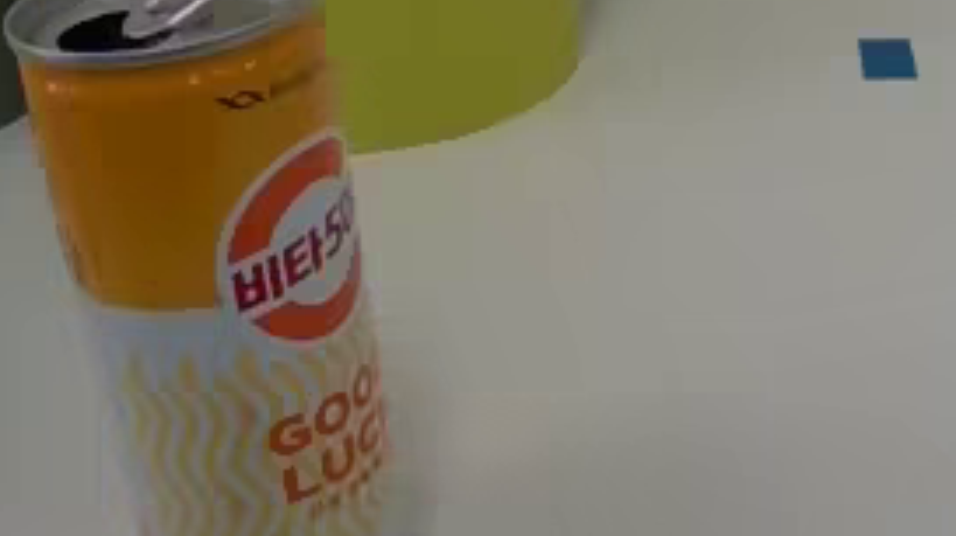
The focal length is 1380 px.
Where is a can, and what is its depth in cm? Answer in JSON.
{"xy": [194, 155], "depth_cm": 21.0}
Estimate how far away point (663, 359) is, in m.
0.348
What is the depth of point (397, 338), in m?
0.369
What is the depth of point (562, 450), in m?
0.319
